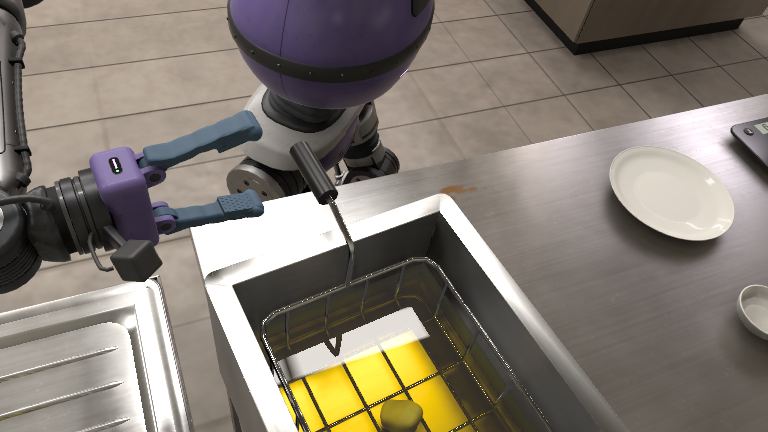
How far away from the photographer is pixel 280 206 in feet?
2.879

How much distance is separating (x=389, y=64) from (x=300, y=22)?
0.563ft

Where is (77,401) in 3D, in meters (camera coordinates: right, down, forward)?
(-0.338, 0.204, 0.676)

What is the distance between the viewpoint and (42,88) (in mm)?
2237

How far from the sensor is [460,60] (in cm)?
267.4

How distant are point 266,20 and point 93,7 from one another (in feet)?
6.485

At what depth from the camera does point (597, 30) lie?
8.780 ft

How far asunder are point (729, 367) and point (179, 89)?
2.070 metres

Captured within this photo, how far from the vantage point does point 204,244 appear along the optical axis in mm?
820

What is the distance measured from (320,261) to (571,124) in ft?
6.915

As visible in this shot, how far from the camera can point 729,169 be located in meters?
1.056

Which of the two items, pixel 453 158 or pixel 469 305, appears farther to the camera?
pixel 453 158

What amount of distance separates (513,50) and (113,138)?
1.721 metres

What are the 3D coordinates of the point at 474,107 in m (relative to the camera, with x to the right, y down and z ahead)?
(0.366, -0.439, 2.485)

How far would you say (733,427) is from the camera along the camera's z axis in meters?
0.751

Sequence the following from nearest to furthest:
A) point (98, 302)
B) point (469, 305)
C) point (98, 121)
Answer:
point (469, 305), point (98, 302), point (98, 121)

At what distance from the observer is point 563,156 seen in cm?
102.2

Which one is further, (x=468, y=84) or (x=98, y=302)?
(x=468, y=84)

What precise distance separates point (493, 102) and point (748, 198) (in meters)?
1.575

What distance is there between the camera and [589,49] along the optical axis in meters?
2.818

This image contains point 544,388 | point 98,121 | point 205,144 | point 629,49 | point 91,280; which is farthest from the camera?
point 629,49

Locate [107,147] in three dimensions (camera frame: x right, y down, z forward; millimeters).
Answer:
(-944, -234, 2098)
